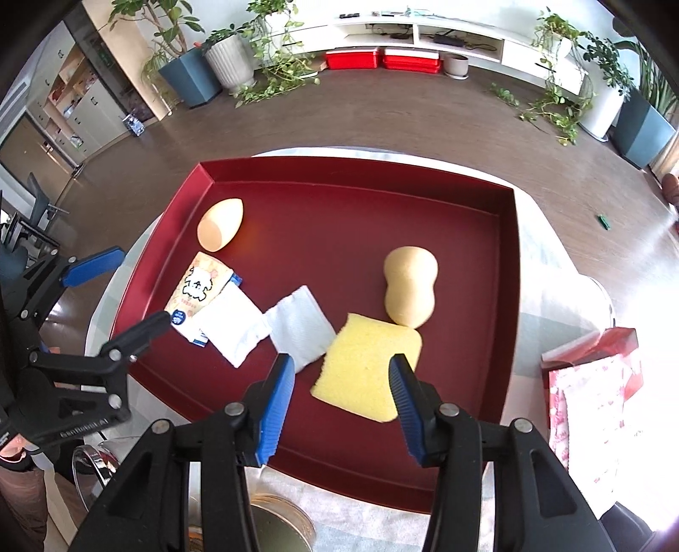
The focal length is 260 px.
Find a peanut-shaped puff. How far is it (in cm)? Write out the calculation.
Location: (410, 291)
Edge pixels: (406, 326), (412, 246)
Apparent size = √((412 − 406)² + (326 − 246)²) = 80 px
Actual size ≈ 5.5 cm
Distance = focal length × actual size / apparent size = 260 × 5.5 / 80 = 17.9 cm
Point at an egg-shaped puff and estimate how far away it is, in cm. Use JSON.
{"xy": [220, 229], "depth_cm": 22.5}
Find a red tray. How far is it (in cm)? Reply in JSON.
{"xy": [507, 271], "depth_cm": 17.6}
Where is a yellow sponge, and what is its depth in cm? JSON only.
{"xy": [367, 367], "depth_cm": 16.4}
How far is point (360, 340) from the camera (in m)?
0.172
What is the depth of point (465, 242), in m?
0.209
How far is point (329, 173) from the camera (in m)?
0.239
